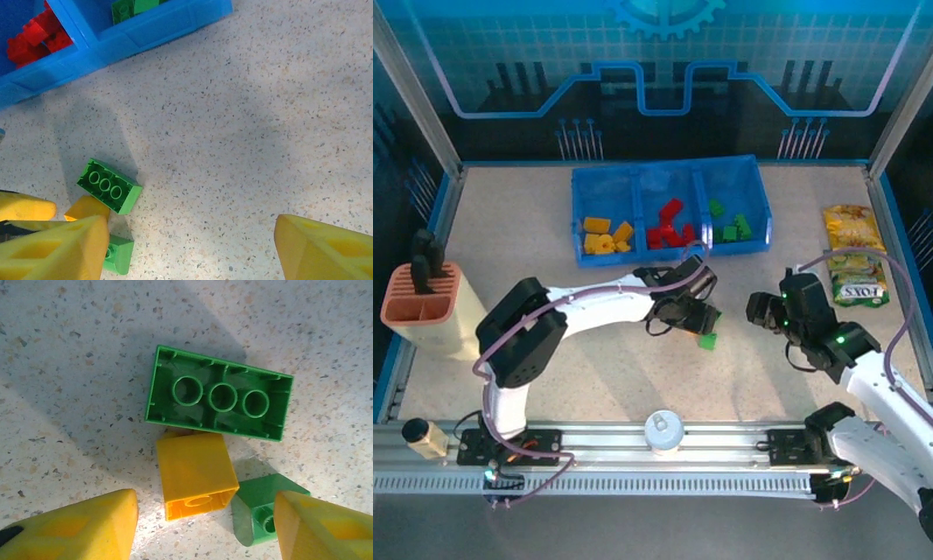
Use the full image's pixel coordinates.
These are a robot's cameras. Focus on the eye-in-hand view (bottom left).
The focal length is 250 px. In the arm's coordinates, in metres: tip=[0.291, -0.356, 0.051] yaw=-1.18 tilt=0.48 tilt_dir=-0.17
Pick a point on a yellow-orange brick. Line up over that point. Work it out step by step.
Yellow-orange brick: at (193, 474)
Going straight down, the gripper lands at: (199, 494)
Gap right in the picture ≈ -0.001 m
Gap up in the picture ≈ 0.007 m
Picture right, in the arm's axes = (cos(yaw), sin(yaw)) = (cos(-1.18), sin(-1.18)) = (0.381, -0.925)
Picture up, in the arm's axes = (-sin(yaw), cos(yaw)) = (0.925, 0.381)
Move = gap right × picture right + gap up × picture up = -0.001 × (0.381, -0.925) + 0.007 × (0.925, 0.381) = (0.006, 0.004) m
Target = tip + move = (0.291, -0.356) + (0.006, 0.004) = (0.297, -0.352) m
Distance to move = √(0.006² + 0.004²) = 0.007 m
Lined up before moving (within 0.02 m)? 0.007 < 0.02, so yes
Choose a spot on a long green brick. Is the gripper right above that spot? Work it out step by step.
Long green brick: at (218, 401)
Going straight down, the gripper lands at: (199, 494)
Gap right in the picture ≈ 0.013 m
Gap up in the picture ≈ 0.038 m
Picture right, in the arm's axes = (cos(yaw), sin(yaw)) = (cos(-1.18), sin(-1.18)) = (0.381, -0.925)
Picture up, in the arm's axes = (-sin(yaw), cos(yaw)) = (0.925, 0.381)
Move = gap right × picture right + gap up × picture up = 0.013 × (0.381, -0.925) + 0.038 × (0.925, 0.381) = (0.040, 0.002) m
Target = tip + move = (0.291, -0.356) + (0.040, 0.002) = (0.331, -0.354) m
Distance to move = √(0.040² + 0.002²) = 0.040 m
Lined up (within 0.02 m)? 0.040 ≥ 0.02, so no
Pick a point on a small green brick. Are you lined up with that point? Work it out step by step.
Small green brick: at (262, 510)
Going straight down, the gripper lands at: (199, 494)
Gap right in the picture ≈ 0.029 m
Gap up in the picture ≈ -0.011 m
Picture right, in the arm's axes = (cos(yaw), sin(yaw)) = (cos(-1.18), sin(-1.18)) = (0.381, -0.925)
Picture up, in the arm's axes = (-sin(yaw), cos(yaw)) = (0.925, 0.381)
Move = gap right × picture right + gap up × picture up = 0.029 × (0.381, -0.925) + (-0.011) × (0.925, 0.381) = (0.001, -0.031) m
Target = tip + move = (0.291, -0.356) + (0.001, -0.031) = (0.292, -0.387) m
Distance to move = √(0.001² + (-0.031)²) = 0.031 m
Lined up (within 0.02 m)? 0.031 ≥ 0.02, so no
